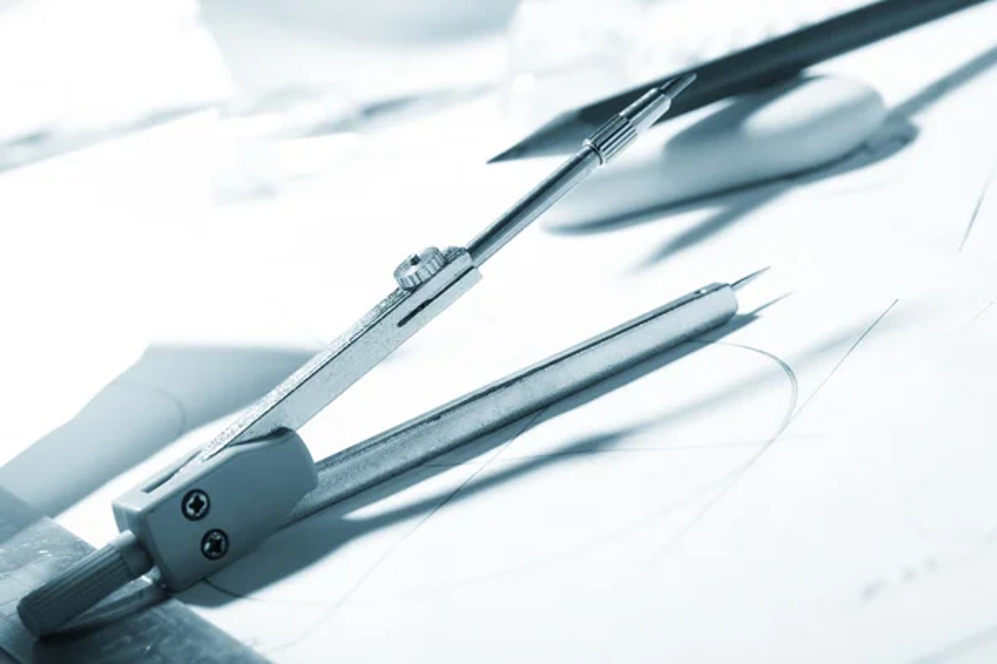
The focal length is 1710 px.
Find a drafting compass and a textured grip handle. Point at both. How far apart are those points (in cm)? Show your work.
Drafting compass: pixel (283, 463), depth ~ 23.6 cm
Textured grip handle: pixel (83, 585), depth ~ 22.5 cm
Offset across the image ~ 2.9 cm
Depth offset = 23.6 - 22.5 = 1.1 cm
Straight-line distance = sqrt(offset across the image**2 + depth offset**2) = sqrt(2.9**2 + 1.1**2) = 3.1 cm
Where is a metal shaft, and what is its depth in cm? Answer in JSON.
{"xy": [515, 397], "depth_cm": 25.8}
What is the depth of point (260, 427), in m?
0.237
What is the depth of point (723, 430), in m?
0.243
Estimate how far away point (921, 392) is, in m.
0.239
